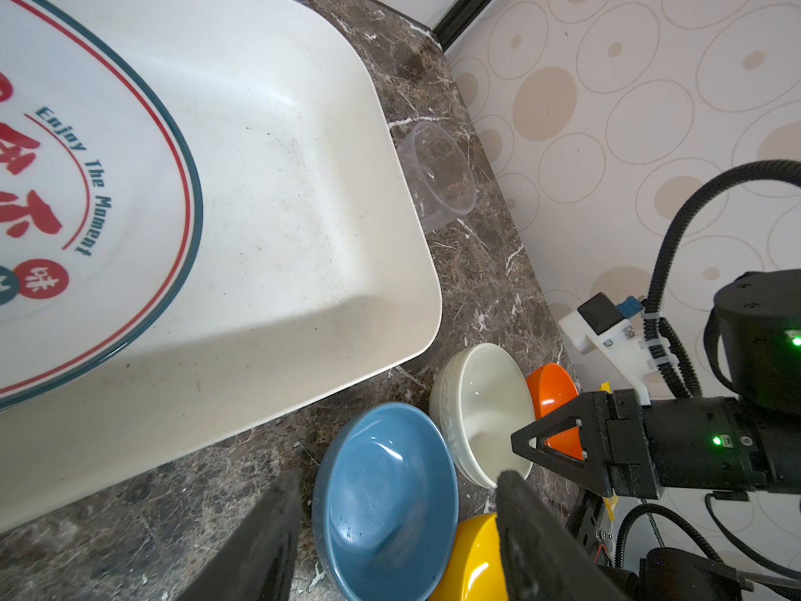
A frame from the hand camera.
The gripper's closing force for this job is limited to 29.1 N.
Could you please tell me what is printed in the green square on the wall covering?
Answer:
There is no green square on the wall covering, which is pale with a pattern of circles.
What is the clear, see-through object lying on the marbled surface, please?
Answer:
It is a transparent cup that appears to be plastic.
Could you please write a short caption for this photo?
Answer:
A robot arm works beside a large pale tray and several colourful containers on a dark marbled surface.
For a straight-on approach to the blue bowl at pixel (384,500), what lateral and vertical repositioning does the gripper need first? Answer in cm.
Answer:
left: 0.7 centimeters / down: 15.2 centimeters
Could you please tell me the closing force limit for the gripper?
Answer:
The gripper's closing force is limited to 29.1 N.
